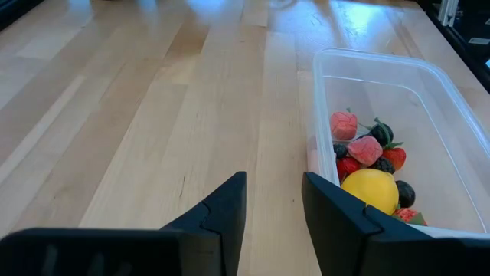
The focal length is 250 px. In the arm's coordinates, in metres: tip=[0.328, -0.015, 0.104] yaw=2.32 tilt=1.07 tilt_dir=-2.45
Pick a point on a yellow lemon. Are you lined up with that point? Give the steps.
Yellow lemon: pixel (369, 188)
Going straight down, the gripper lands at: (244, 262)
Offset right in the image: about 0.109 m
Offset up in the image: about 0.056 m
Image right, in the arm's axes = (cos(yaw), sin(yaw)) = (cos(2.32), sin(2.32)) = (-0.681, 0.732)
Image up, in the arm's axes = (-sin(yaw), cos(yaw)) = (-0.732, -0.681)
Move = offset right * image right + offset up * image up = 0.109 * (-0.681, 0.732) + 0.056 * (-0.732, -0.681) = (-0.115, 0.042) m
New position = tip + move = (0.328, -0.015) + (-0.115, 0.042) = (0.213, 0.027) m
Distance to move = sqrt((-0.115)^2 + 0.042^2) = 0.122 m
Lined up (within 0.02 m)? 0.122 >= 0.02, so no
